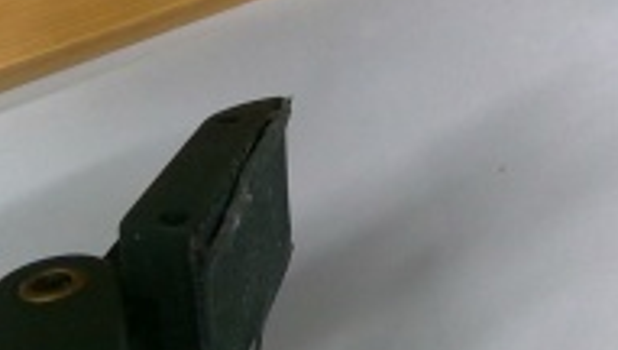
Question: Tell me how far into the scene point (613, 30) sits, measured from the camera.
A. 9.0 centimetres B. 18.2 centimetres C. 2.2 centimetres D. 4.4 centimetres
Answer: B

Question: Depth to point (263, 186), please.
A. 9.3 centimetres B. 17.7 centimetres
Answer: A

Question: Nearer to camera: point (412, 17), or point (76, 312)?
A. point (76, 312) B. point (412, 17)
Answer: A

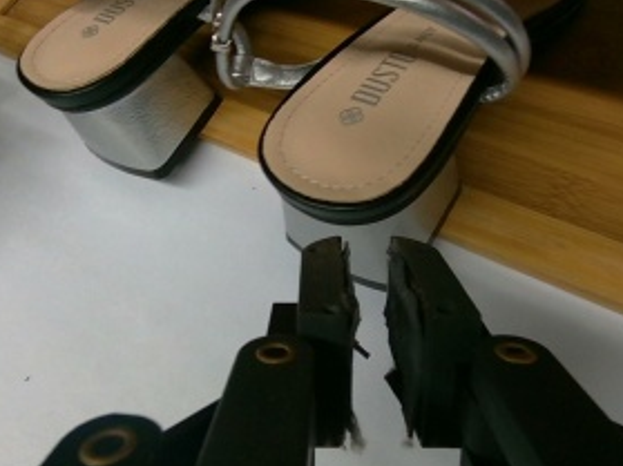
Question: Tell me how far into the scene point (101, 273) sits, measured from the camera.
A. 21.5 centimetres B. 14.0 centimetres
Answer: A

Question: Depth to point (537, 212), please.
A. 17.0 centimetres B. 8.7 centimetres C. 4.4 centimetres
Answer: A

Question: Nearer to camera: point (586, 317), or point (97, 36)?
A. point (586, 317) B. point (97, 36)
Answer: A

